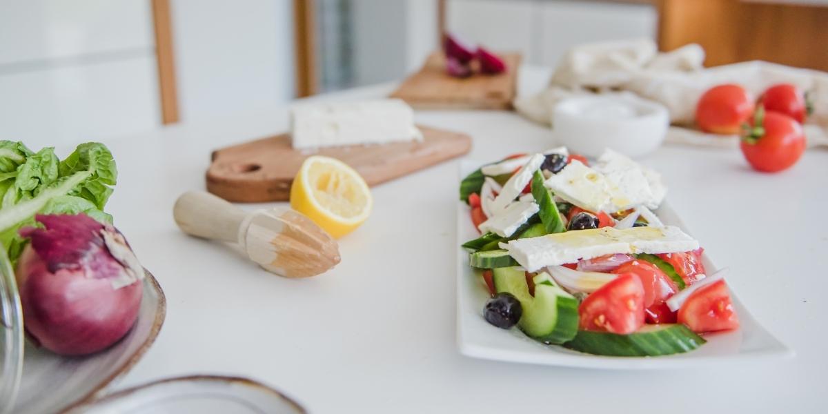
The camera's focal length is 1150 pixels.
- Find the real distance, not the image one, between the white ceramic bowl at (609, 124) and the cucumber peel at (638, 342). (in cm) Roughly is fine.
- ~42 cm
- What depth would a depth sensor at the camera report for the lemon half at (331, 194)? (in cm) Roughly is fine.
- ~84 cm
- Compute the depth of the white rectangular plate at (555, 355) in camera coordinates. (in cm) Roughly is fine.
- ~61 cm
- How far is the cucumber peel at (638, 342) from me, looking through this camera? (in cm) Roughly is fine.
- ~62 cm
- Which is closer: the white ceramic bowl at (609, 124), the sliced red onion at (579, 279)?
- the sliced red onion
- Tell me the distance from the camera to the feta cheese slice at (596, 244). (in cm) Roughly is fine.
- ~67 cm
